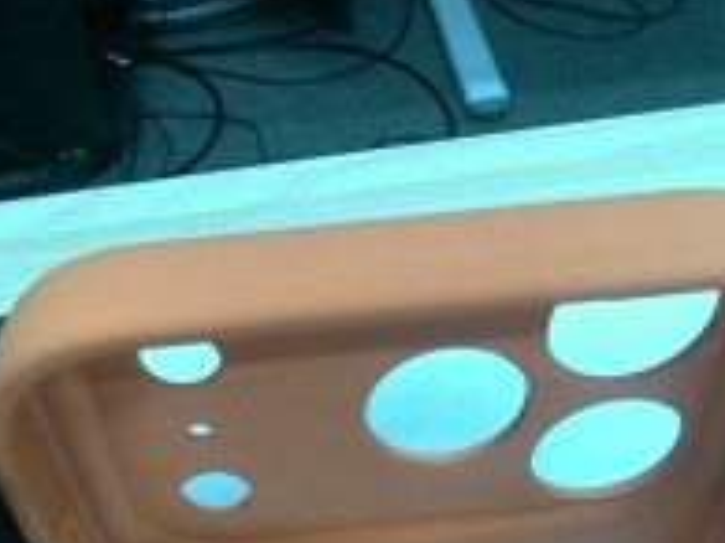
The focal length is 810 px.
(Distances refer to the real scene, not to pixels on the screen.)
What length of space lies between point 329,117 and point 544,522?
129.4 cm

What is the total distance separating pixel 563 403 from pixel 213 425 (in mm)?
33

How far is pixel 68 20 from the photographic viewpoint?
106.8 centimetres

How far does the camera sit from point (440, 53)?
1.439 m

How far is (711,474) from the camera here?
0.083 m

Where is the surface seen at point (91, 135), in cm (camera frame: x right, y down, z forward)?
(-40.9, -20.3, 120.4)

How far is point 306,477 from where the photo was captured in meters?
0.080

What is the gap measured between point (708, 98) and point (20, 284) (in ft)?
4.174

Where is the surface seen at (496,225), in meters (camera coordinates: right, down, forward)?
(0.010, -0.004, 0.064)

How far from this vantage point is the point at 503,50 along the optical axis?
1.434m

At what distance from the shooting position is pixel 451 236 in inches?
2.48

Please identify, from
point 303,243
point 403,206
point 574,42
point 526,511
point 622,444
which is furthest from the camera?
point 574,42

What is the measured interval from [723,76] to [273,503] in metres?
1.456

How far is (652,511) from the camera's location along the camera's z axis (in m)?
0.086

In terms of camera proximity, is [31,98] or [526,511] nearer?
[526,511]

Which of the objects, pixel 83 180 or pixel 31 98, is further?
pixel 83 180

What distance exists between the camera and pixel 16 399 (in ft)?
0.205

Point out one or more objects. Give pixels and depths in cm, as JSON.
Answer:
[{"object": "orange phone case", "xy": [436, 410], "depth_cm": 22.8}]
